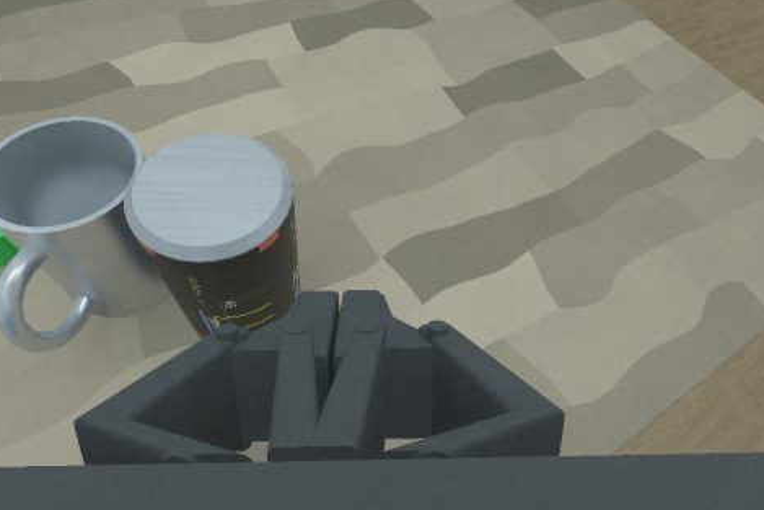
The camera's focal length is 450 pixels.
How far must you still advance to be level with the can at x=219, y=228, in cm? No need to be exact. 5
Tell me whether the mug at x=79, y=253 is left or right of the end effector. left
Estimate the sideways and vertical offset of the can at x=219, y=228 from the gripper's line of sight. (Unit: cm) No need to be exact. Use signs: + is right and down. (-5, -1)
In the approach direction, what's the distance between the fingertips and the mug at x=79, y=253, in cm? No need to be exact. 9
by how far is the spot at pixel x=220, y=183 above or below the gripper axis in the wrist cam image
(Unit: cm) No need to be exact. Use signs: + is down. -3
